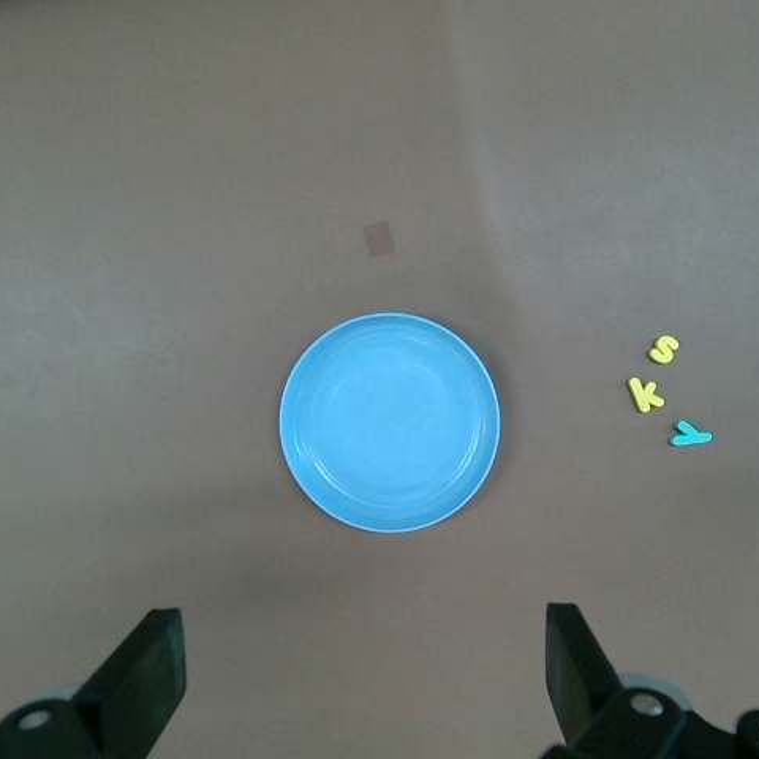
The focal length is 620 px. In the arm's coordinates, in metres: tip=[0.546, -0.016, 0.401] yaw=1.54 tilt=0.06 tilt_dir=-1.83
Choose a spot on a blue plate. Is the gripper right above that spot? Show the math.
Blue plate: at (389, 418)
Where the gripper would land: (422, 421)
Gap right in the image ≈ -0.030 m
Gap up in the image ≈ 0.003 m
Image right, in the arm's axes = (cos(yaw), sin(yaw)) = (cos(1.54), sin(1.54)) = (0.031, 1.000)
Image up, in the arm's axes = (-sin(yaw), cos(yaw)) = (-1.000, 0.031)
Move = gap right × image right + gap up × image up = -0.030 × (0.031, 1.000) + 0.003 × (-1.000, 0.031) = (-0.004, -0.030) m
New position = tip + move = (0.546, -0.016) + (-0.004, -0.030) = (0.542, -0.046) m
Distance to move = √((-0.004)² + (-0.030)²) = 0.030 m
Lined up (within 0.02 m)? 0.030 ≥ 0.02, so no
